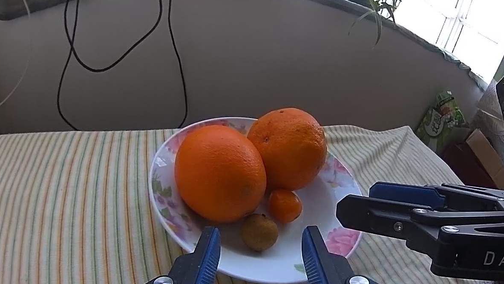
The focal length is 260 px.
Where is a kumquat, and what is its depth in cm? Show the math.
Location: (286, 206)
Edge pixels: (272, 191), (295, 218)
Size in the image = √((295 − 272)² + (218 − 191)²) = 35 px
Physical size ≈ 2.9 cm
Depth = focal length × physical size / size in the image = 260 × 2.9 / 35 = 21.5 cm
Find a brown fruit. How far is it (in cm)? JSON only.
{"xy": [259, 231], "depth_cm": 17.8}
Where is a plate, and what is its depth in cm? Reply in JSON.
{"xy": [326, 180], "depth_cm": 24.4}
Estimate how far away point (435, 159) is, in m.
0.381
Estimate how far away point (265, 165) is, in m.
0.209
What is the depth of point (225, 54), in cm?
44.1
